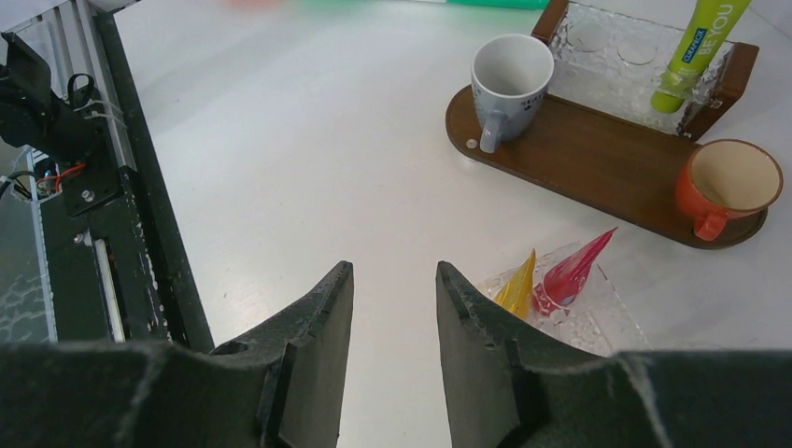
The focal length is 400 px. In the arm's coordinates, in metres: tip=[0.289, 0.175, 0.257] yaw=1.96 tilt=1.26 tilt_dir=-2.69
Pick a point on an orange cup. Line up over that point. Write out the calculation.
Orange cup: pixel (729, 184)
Where the gripper would land: (442, 335)
Error right in the picture: about 0.243 m
Error up in the picture: about 0.109 m
Picture right, in the arm's axes = (cos(yaw), sin(yaw)) = (cos(1.96), sin(1.96)) = (-0.379, 0.925)
Picture up, in the arm's axes = (-sin(yaw), cos(yaw)) = (-0.925, -0.379)
Move = error right * picture right + error up * picture up = 0.243 * (-0.379, 0.925) + 0.109 * (-0.925, -0.379) = (-0.193, 0.183) m
Goal = tip + move = (0.289, 0.175) + (-0.193, 0.183) = (0.096, 0.358) m
Length of the move = sqrt((-0.193)^2 + 0.183^2) = 0.266 m
Lined up before the move (within 0.02 m)? 0.266 >= 0.02, so no
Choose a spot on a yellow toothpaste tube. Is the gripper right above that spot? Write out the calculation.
Yellow toothpaste tube: pixel (674, 79)
Where the gripper would land: (442, 335)
Error right in the picture: about 0.228 m
Error up in the picture: about 0.221 m
Picture right, in the arm's axes = (cos(yaw), sin(yaw)) = (cos(1.96), sin(1.96)) = (-0.379, 0.925)
Picture up, in the arm's axes = (-sin(yaw), cos(yaw)) = (-0.925, -0.379)
Move = error right * picture right + error up * picture up = 0.228 * (-0.379, 0.925) + 0.221 * (-0.925, -0.379) = (-0.291, 0.127) m
Goal = tip + move = (0.289, 0.175) + (-0.291, 0.127) = (-0.002, 0.302) m
Length of the move = sqrt((-0.291)^2 + 0.127^2) = 0.318 m
Lined up (within 0.02 m)? 0.318 >= 0.02, so no
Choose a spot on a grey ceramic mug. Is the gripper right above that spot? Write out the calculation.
Grey ceramic mug: pixel (513, 61)
Where the gripper would land: (442, 335)
Error right in the picture: about 0.080 m
Error up in the picture: about 0.231 m
Picture right, in the arm's axes = (cos(yaw), sin(yaw)) = (cos(1.96), sin(1.96)) = (-0.379, 0.925)
Picture up, in the arm's axes = (-sin(yaw), cos(yaw)) = (-0.925, -0.379)
Move = error right * picture right + error up * picture up = 0.080 * (-0.379, 0.925) + 0.231 * (-0.925, -0.379) = (-0.244, -0.014) m
Goal = tip + move = (0.289, 0.175) + (-0.244, -0.014) = (0.045, 0.161) m
Length of the move = sqrt((-0.244)^2 + (-0.014)^2) = 0.244 m
Lined up (within 0.02 m)? 0.244 >= 0.02, so no
